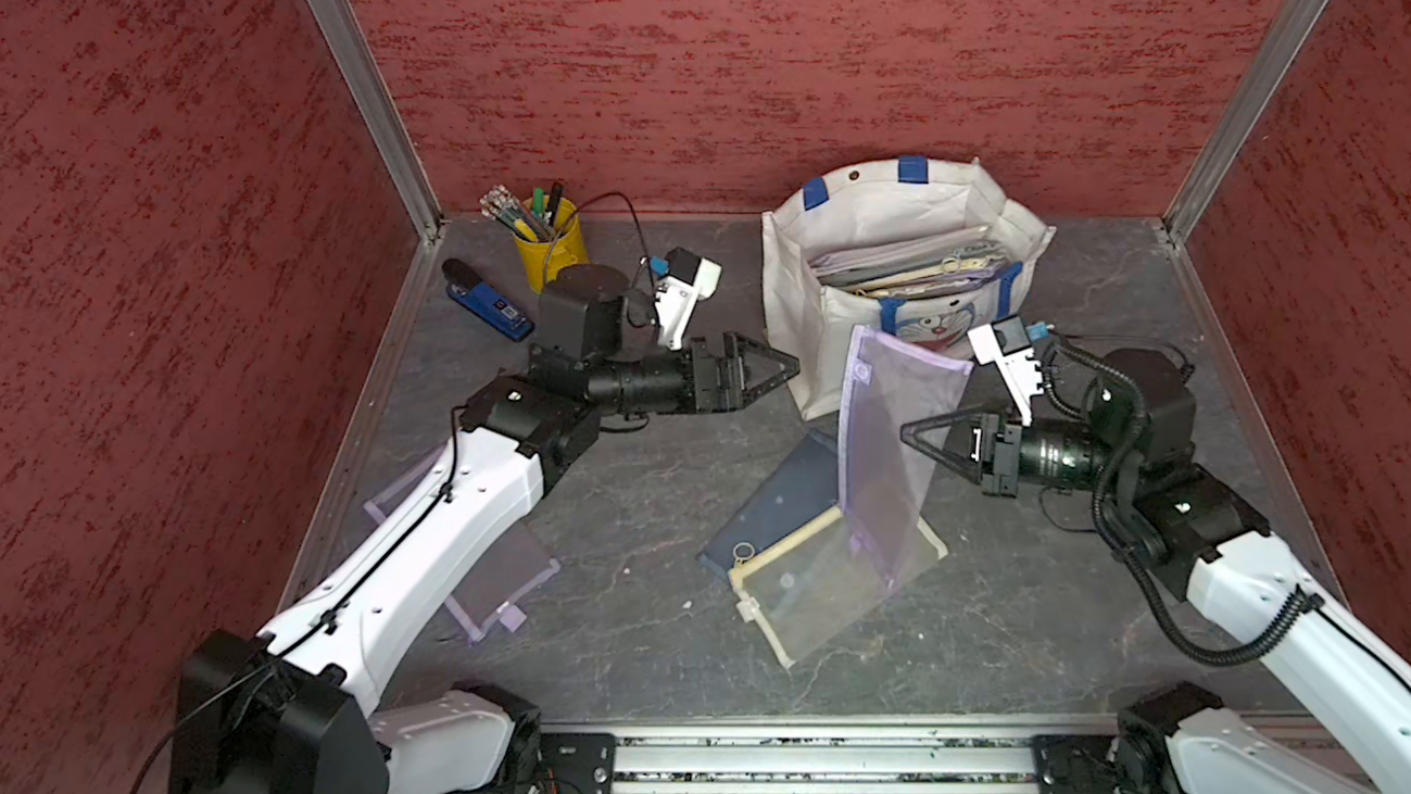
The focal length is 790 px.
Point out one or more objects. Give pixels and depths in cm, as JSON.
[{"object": "pens in cup", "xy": [532, 219], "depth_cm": 105.0}, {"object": "blue stapler", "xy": [464, 285], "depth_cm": 109.1}]
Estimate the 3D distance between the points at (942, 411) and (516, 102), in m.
0.748
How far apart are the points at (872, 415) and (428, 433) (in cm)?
59.1
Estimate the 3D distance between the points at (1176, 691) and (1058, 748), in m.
0.142
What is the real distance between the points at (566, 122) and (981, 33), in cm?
58.0
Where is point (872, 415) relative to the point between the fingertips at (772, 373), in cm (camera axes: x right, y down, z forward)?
9.4, 4.0, 0.1
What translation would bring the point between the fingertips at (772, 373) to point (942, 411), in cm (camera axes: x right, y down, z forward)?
14.8, 2.8, -4.8
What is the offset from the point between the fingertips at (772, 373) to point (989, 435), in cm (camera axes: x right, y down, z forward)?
18.1, 4.4, -7.8
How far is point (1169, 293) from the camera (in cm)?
116.3
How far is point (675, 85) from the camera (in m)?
1.070
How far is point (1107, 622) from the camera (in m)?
0.856
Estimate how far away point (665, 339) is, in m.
0.689
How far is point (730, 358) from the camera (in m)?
0.645
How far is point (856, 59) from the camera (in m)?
1.036
